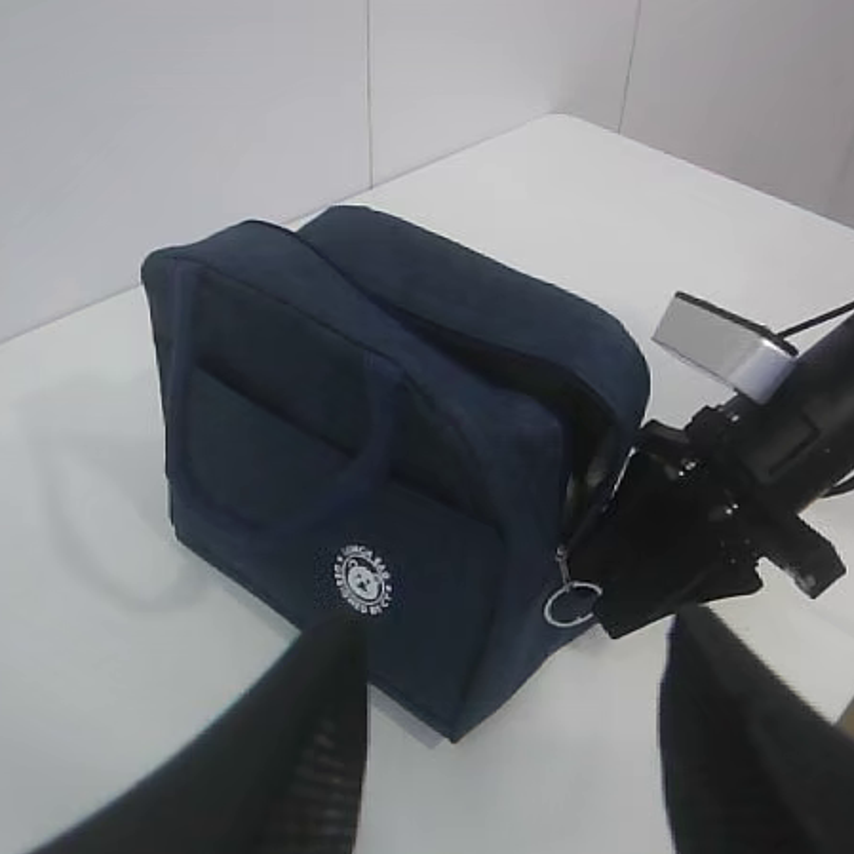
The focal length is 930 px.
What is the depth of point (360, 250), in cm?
43.4
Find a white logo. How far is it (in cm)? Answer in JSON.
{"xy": [364, 579], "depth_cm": 43.4}
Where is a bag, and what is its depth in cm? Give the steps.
Position in the image: (402, 417)
Endpoints: (157, 252), (558, 548)
Apparent size = sqrt((558 - 157)^2 + (548 - 252)^2) = 498 px
Real size ≈ 22.0 cm
Depth = focal length * real size / apparent size = 930 * 22.0 / 498 = 41.1 cm
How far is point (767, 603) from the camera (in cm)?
52.6
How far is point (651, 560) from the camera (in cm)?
42.3
